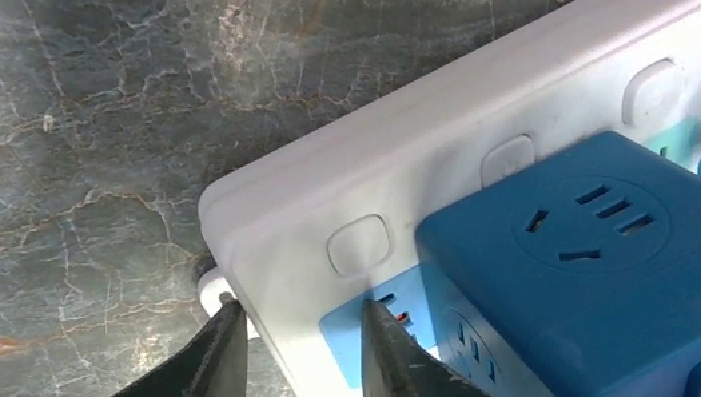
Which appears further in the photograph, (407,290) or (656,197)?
(407,290)

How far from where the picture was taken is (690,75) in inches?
6.09

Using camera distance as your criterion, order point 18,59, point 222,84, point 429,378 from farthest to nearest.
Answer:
point 222,84
point 18,59
point 429,378

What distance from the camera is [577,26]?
0.149 metres

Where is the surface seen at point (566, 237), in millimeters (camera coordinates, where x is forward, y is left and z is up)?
(126, -46, -8)

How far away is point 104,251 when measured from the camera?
142 mm

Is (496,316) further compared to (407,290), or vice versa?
(407,290)

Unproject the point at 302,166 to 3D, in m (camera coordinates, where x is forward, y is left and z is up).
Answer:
(0.136, 0.012, 0.007)

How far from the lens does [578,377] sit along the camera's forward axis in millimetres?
101

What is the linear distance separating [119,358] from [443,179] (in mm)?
105

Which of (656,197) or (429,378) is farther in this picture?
(656,197)

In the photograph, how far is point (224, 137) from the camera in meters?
0.142

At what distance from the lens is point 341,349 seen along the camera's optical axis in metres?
0.152

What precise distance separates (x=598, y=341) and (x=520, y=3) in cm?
9.4

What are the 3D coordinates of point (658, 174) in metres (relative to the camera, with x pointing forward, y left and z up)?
(0.135, -0.069, 0.005)

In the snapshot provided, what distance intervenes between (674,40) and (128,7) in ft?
0.418

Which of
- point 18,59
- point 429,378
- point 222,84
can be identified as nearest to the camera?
point 429,378

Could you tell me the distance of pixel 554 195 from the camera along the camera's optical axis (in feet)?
0.447

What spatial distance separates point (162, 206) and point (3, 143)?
38mm

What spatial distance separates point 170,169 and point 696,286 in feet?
0.375

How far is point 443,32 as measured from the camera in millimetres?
154

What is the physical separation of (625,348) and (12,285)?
0.447ft

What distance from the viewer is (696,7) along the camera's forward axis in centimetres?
14.7
